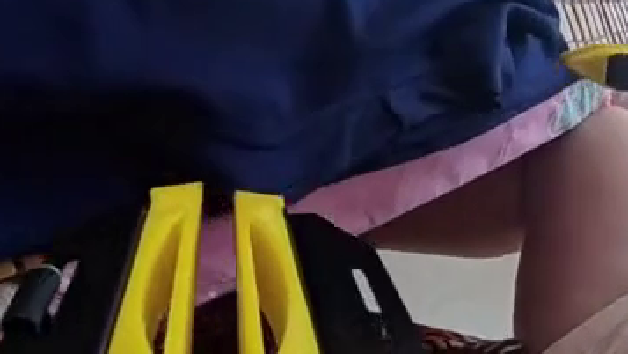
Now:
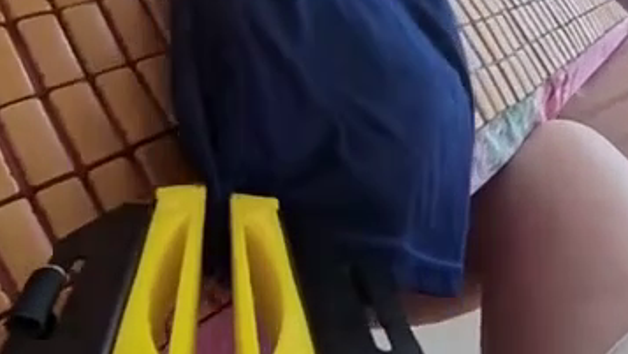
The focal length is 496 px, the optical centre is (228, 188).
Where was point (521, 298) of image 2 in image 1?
[561, 238]
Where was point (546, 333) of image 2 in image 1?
[580, 268]
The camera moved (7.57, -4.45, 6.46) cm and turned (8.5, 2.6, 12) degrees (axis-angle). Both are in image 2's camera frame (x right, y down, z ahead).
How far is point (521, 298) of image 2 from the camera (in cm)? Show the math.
Same point in image 1: (561, 238)
Lens distortion: too large to triangulate
Depth: about 34.6 cm
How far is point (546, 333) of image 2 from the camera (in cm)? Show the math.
Same point in image 1: (580, 268)
Lens distortion: too large to triangulate
Depth: about 30.9 cm
